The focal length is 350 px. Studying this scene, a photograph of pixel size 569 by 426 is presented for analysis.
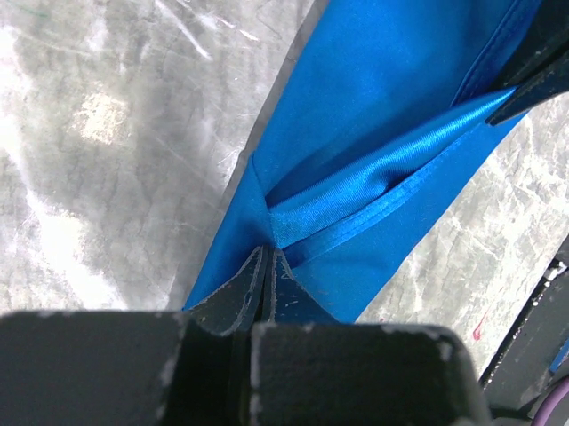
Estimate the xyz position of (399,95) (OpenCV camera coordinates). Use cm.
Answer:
(5.0, -5.2, 14.9)

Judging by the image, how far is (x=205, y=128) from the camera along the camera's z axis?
0.13 m

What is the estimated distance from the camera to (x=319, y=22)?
0.430 ft

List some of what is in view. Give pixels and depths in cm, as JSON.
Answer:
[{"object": "cloth", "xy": [373, 98], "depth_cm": 14.6}]

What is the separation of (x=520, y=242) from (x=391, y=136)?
0.428ft

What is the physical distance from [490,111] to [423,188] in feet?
0.14

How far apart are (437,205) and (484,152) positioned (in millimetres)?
37

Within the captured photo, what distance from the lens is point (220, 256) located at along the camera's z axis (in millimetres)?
146

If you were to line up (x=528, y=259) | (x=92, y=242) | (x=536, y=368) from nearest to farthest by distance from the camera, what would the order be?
(x=92, y=242)
(x=528, y=259)
(x=536, y=368)

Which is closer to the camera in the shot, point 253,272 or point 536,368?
point 253,272

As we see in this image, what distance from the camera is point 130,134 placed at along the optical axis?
126 mm

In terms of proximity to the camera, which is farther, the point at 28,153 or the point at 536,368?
the point at 536,368

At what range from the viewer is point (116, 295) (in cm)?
14.3

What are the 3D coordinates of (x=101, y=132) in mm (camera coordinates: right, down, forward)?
(-64, -29, 123)

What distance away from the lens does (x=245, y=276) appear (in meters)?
0.11

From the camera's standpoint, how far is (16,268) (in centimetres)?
12.8

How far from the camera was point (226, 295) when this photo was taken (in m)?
0.09
